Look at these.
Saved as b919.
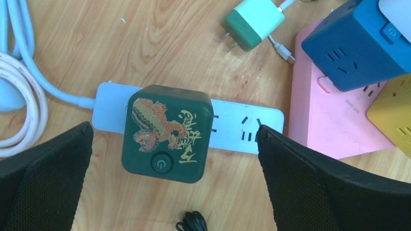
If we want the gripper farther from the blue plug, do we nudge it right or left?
right
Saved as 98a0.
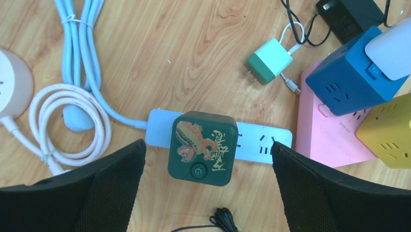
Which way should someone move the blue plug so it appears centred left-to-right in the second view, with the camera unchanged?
right
